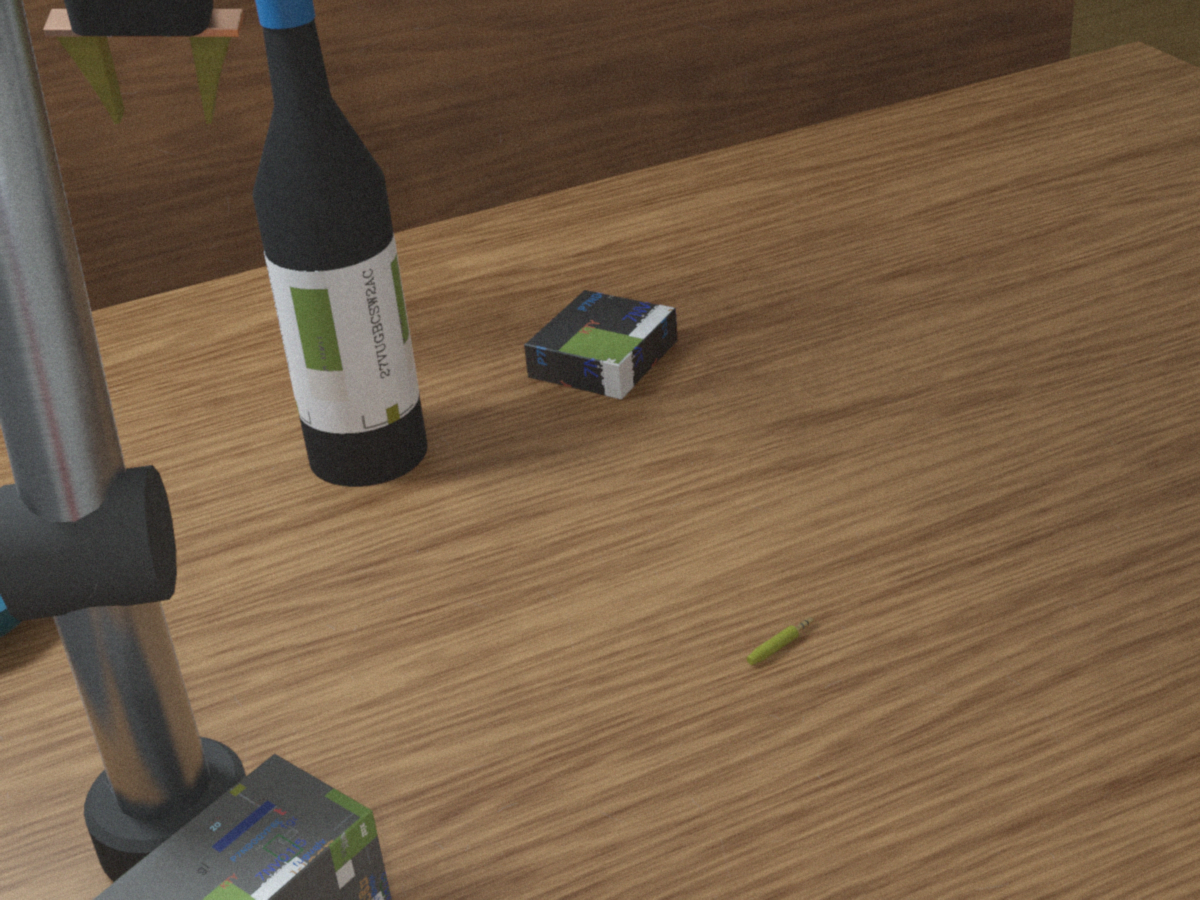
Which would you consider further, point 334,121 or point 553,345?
point 553,345

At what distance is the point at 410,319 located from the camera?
1.19m

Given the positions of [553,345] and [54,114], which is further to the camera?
[54,114]

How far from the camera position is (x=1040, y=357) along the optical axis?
108.1 cm

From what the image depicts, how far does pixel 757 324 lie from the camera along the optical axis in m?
1.15

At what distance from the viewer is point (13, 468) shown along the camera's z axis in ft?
2.16

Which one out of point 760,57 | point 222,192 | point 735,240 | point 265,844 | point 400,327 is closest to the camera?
point 265,844

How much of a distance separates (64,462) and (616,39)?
889mm

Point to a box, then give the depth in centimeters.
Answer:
(601, 343), 108.5 centimeters

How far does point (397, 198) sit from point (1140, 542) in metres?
0.74

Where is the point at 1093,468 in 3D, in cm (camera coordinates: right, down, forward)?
(29.3, 1.1, 97.4)

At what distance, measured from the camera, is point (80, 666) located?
697 millimetres

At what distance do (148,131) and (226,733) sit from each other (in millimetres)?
630

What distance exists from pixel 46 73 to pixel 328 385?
1.472 feet

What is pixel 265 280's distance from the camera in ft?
4.12

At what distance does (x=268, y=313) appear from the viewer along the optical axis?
1212 millimetres

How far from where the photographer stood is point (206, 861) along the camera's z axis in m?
0.67

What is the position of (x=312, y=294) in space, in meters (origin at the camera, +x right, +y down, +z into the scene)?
(-0.165, -0.089, 0.941)
